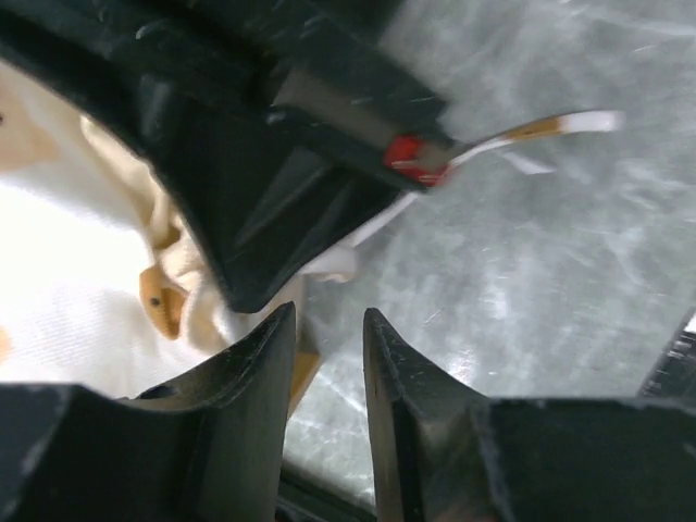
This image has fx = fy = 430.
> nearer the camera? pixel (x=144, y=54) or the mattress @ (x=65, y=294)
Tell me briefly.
Pixel (x=144, y=54), I think.
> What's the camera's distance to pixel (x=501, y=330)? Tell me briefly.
10.2 inches or so.
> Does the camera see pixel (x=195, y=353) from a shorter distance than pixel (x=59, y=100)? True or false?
false
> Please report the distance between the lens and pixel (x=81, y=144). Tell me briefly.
I'd say 5.5 inches.
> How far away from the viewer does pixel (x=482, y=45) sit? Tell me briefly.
Looks like 9.0 inches.
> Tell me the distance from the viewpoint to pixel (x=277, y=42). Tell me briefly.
2.8 inches, roughly.
